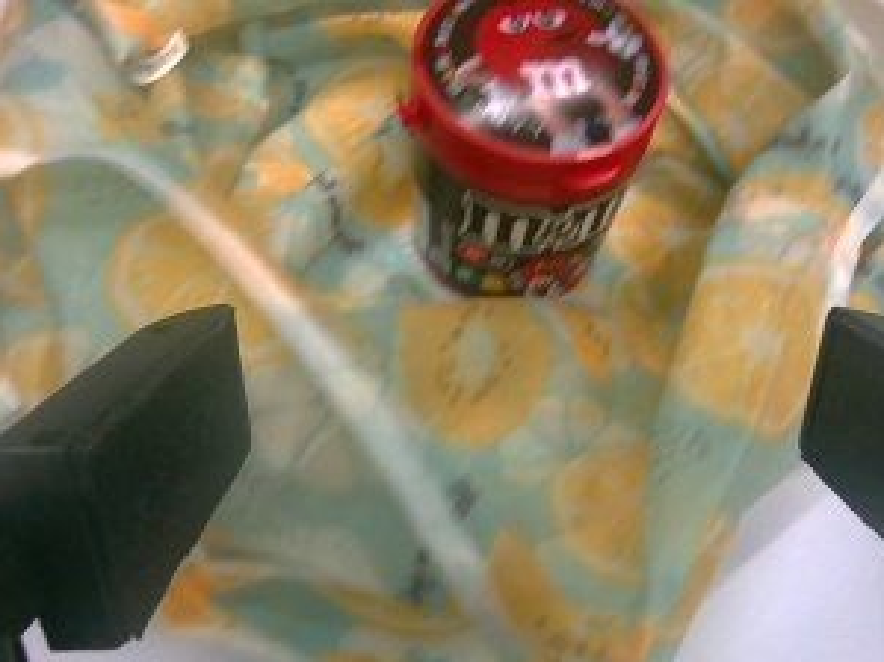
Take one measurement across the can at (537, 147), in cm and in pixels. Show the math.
Real span ≈ 5.5 cm
Edge pixels: (421, 147), (646, 147)
Span in pixels = 646 - 421 = 225 px
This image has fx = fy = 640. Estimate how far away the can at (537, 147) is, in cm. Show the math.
Distance from the camera = focal length · real span / span in pixels = 640 · 5.5 / 225 = 15.6 cm
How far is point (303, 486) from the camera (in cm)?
13.3
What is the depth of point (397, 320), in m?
0.161
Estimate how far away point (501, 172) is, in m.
0.150
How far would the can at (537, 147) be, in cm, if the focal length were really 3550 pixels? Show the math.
Distance from the camera = focal length · real span / span in pixels = 3550 · 5.5 / 225 = 86.8 cm
